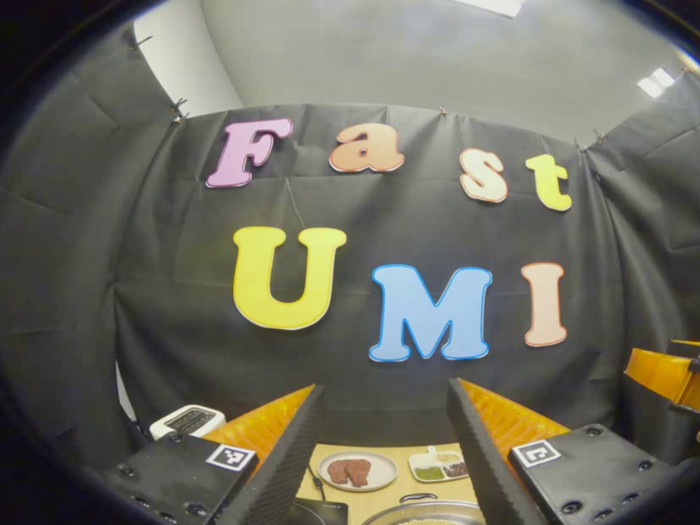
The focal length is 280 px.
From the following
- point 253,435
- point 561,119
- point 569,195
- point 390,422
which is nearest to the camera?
point 253,435

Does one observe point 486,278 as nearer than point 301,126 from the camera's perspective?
Yes

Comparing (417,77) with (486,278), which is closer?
(486,278)

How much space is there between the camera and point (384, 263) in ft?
2.689

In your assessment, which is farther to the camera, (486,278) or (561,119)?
(561,119)

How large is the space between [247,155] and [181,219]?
0.372 meters

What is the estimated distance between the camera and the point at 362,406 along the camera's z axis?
0.712m

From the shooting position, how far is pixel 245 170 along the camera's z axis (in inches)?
35.79

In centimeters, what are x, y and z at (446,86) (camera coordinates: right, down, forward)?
(78.2, -177.9, 178.0)

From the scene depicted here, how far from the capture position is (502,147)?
0.883 meters

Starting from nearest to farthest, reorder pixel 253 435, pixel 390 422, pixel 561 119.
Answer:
pixel 253 435 < pixel 390 422 < pixel 561 119

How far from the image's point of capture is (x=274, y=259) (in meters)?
0.835

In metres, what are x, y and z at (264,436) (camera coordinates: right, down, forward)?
(-0.040, 0.084, 0.089)

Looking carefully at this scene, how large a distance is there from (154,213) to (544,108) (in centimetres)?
295.4

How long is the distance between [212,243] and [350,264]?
48.0cm

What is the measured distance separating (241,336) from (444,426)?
2.380ft

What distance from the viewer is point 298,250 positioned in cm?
84.4

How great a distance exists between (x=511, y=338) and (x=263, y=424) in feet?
2.833

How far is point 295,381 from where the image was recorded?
0.734m

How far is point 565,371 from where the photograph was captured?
2.187 ft

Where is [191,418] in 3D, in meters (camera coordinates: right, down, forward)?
(-0.449, 0.465, 0.516)

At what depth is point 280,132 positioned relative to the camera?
937 mm

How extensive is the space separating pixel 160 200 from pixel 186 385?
2.617ft
